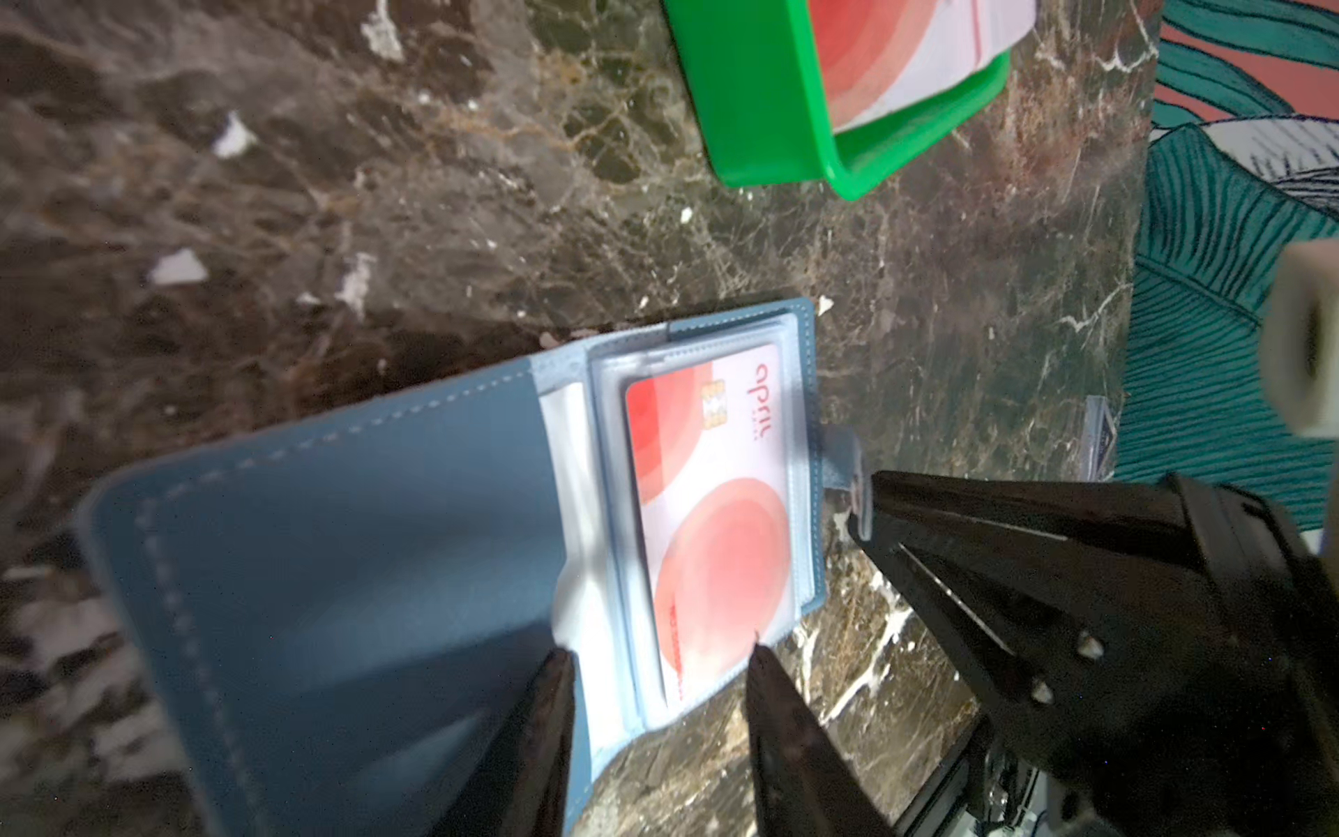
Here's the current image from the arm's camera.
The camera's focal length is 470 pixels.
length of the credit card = 3.2 inches
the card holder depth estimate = 2.9 inches
